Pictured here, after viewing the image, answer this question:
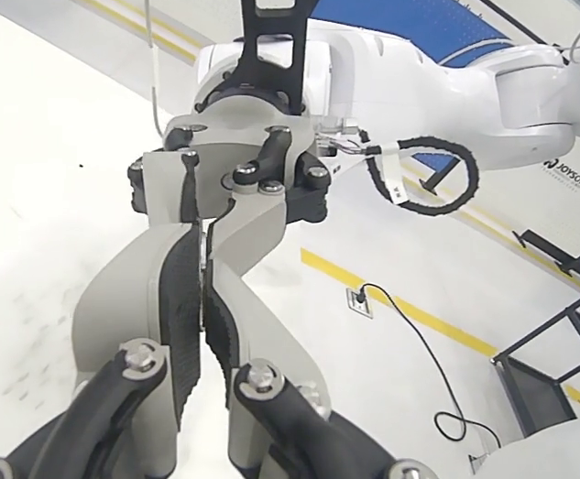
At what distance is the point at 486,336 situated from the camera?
2.428 metres

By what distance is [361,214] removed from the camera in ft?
8.536

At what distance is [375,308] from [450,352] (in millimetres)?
428

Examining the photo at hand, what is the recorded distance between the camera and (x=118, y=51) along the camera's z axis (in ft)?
7.797

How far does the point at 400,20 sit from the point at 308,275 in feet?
6.584

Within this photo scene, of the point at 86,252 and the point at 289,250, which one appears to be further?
the point at 289,250

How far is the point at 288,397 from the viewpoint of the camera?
0.097 m

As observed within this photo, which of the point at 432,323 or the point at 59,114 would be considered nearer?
the point at 59,114

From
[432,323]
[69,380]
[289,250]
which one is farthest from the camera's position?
[432,323]

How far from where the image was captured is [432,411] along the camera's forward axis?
1717 mm

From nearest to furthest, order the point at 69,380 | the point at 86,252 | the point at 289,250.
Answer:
the point at 69,380, the point at 86,252, the point at 289,250

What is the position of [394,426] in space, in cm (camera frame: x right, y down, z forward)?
(35.8, 64.2, 154.2)

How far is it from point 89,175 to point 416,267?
2290 mm

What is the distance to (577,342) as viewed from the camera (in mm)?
3069

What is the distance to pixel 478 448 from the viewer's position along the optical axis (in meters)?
1.698

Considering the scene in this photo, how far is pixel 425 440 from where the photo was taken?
157.9cm

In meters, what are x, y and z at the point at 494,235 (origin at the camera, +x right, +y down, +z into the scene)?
(1.632, -0.022, 3.855)

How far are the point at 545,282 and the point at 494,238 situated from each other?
517mm

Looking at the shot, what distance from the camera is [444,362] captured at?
6.624 ft

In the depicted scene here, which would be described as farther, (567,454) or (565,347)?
(565,347)

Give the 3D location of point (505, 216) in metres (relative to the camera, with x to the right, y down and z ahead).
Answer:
(1.791, -0.185, 4.032)

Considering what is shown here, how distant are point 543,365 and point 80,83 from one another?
266.8cm

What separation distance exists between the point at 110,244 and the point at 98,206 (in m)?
0.050
